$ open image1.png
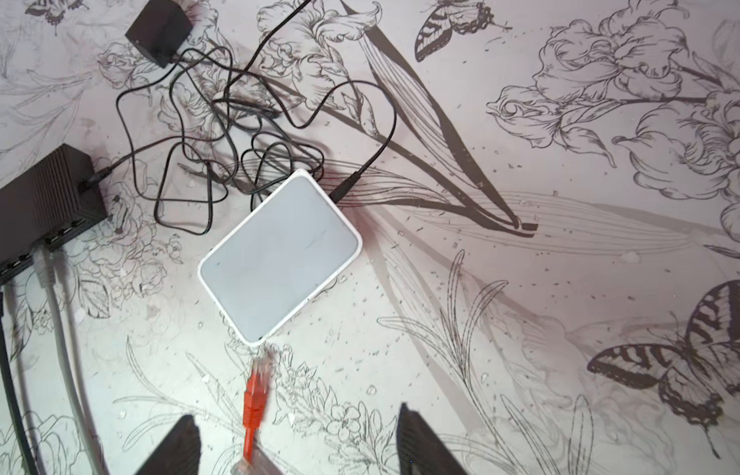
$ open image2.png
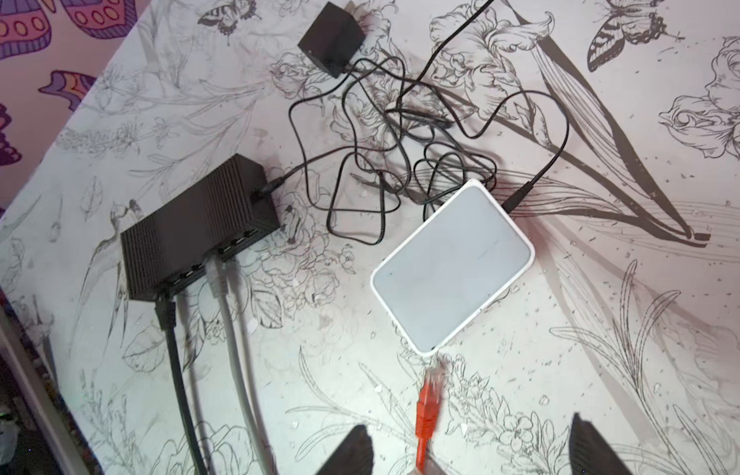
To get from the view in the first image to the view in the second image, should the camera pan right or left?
Left.

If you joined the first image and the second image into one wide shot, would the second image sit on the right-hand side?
No.

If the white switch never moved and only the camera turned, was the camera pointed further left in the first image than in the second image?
No.

